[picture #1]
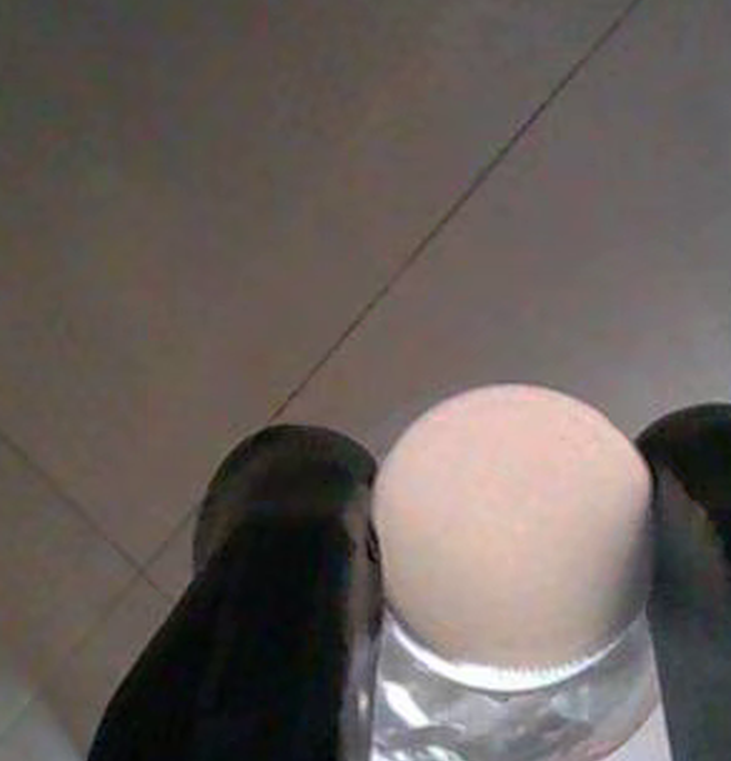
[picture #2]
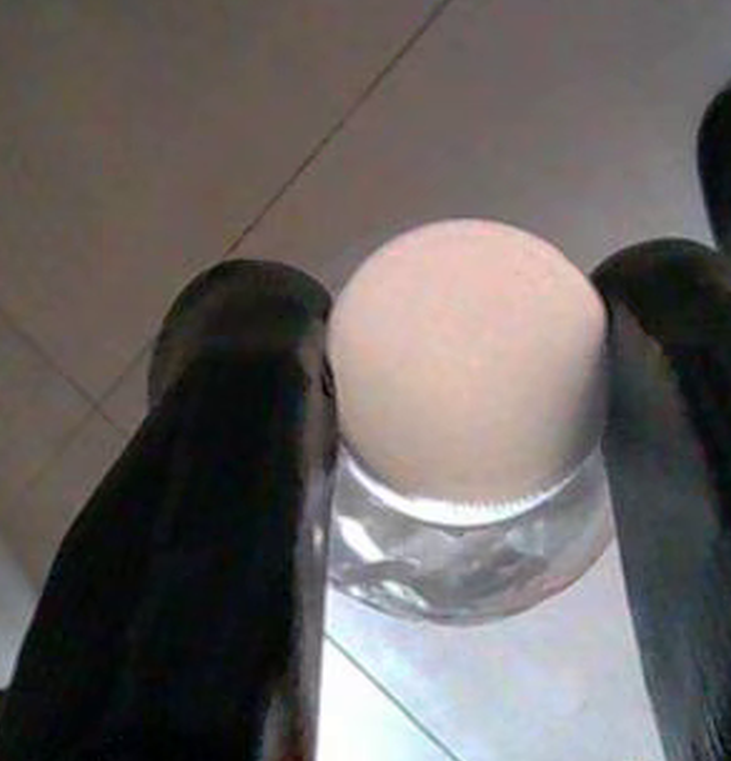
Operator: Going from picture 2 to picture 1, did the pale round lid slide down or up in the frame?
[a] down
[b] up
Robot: a
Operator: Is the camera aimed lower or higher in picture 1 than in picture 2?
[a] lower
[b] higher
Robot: b
